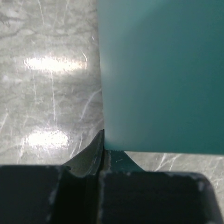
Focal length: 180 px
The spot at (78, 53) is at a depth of 9.4 inches.
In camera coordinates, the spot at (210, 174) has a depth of 12.4 inches.
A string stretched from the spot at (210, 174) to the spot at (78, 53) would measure 11.6 inches.
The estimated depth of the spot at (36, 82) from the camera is 9.3 inches.
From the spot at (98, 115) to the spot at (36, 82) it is 3.6 inches.
